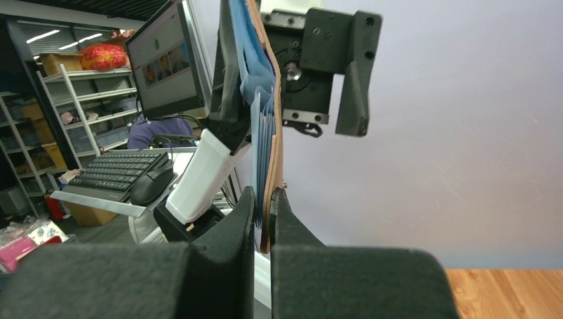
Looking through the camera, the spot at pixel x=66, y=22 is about 394.8 cm away.
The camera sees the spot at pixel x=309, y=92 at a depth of 25.3 cm.
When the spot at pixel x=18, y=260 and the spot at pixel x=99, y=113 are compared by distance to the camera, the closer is the spot at pixel x=18, y=260.
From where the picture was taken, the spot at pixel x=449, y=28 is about 54.1 cm away.
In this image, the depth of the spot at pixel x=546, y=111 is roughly 54.1 cm.
